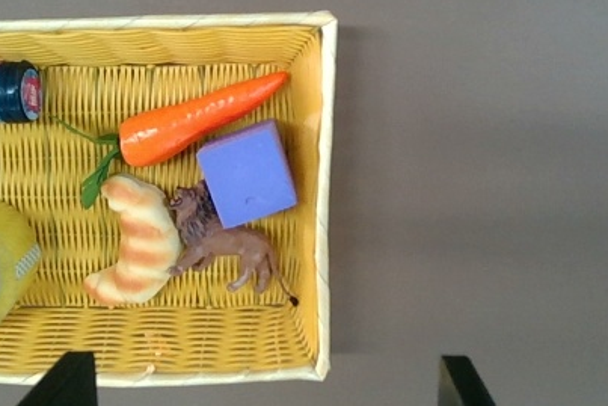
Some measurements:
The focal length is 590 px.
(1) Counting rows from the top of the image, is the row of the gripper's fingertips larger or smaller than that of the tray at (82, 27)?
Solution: The row number is larger for the gripper's fingertips.
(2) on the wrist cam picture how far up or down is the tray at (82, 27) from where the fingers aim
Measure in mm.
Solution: To bring the jaws onto the tray at (82, 27) vertically in the wrist view, the gripper should travel 120 millimeters up.
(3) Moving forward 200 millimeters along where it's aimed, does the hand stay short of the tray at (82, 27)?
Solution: yes
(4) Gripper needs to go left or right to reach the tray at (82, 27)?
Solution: With the gripper as reference, the tray at (82, 27) sits to the left.
